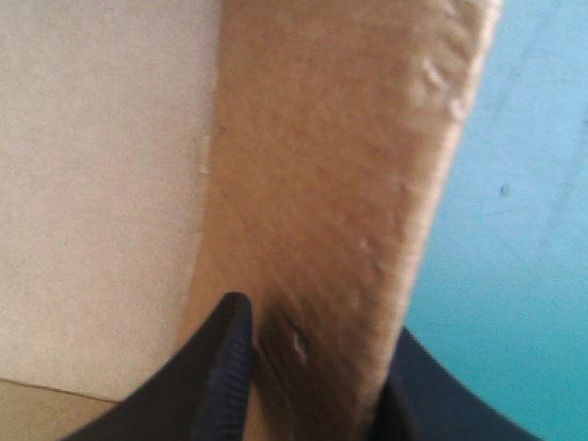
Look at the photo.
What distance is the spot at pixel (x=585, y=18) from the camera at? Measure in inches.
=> 6.4
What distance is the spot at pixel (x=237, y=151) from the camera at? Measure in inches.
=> 5.5
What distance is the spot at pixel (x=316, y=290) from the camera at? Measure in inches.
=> 3.8
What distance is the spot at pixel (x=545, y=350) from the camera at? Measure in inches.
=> 7.8
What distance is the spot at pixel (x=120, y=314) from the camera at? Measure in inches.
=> 7.8
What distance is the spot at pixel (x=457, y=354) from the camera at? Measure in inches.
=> 7.9
